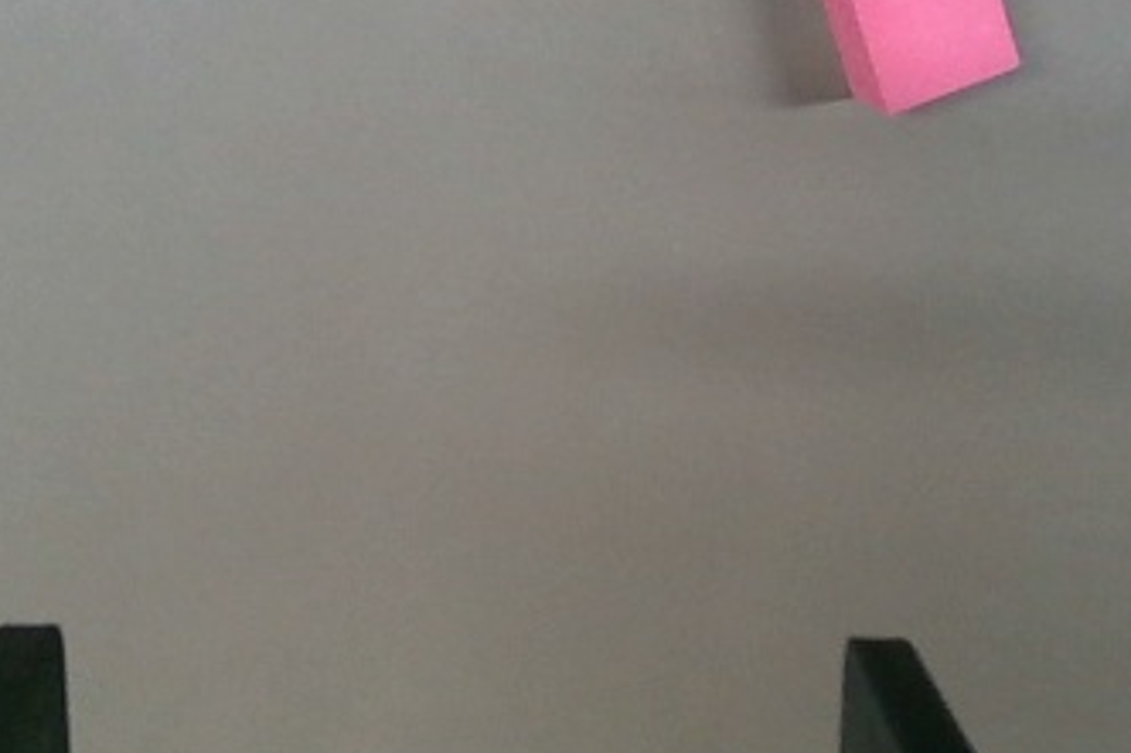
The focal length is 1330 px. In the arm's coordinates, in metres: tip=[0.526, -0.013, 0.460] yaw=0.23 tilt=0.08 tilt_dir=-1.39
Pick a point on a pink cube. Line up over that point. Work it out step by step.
Pink cube: at (918, 11)
Spot straight below the gripper: (521, 177)
Gap right in the image ≈ 0.169 m
Gap up in the image ≈ 0.076 m
Image right, in the arm's axes = (cos(yaw), sin(yaw)) = (cos(0.23), sin(0.23)) = (0.974, 0.228)
Image up, in the arm's axes = (-sin(yaw), cos(yaw)) = (-0.228, 0.974)
Move = gap right · image right + gap up · image up = 0.169 · (0.974, 0.228) + 0.076 · (-0.228, 0.974) = (0.147, 0.113) m
New position = tip + move = (0.526, -0.013) + (0.147, 0.113) = (0.673, 0.100) m
Distance to move = √(0.147² + 0.113²) = 0.185 m
Lined up before the move (within 0.02 m)? 0.185 ≥ 0.02, so no
